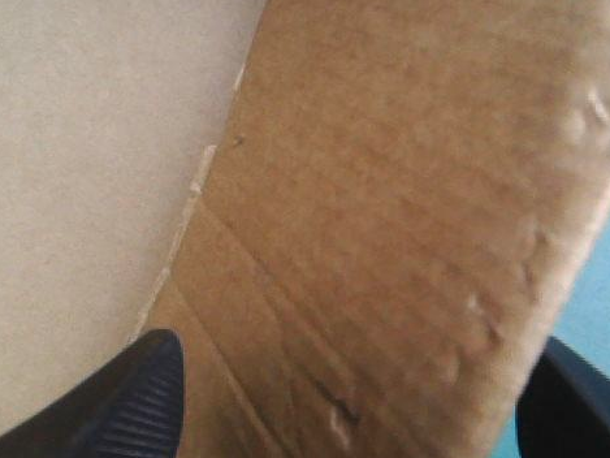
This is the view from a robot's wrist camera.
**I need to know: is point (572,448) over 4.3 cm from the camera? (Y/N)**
Y

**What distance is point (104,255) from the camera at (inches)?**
7.4 in

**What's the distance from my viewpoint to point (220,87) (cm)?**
17.7 cm

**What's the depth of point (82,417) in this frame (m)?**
0.089 m

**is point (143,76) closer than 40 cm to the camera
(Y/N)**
Y

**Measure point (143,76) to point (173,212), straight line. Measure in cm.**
3.8 cm

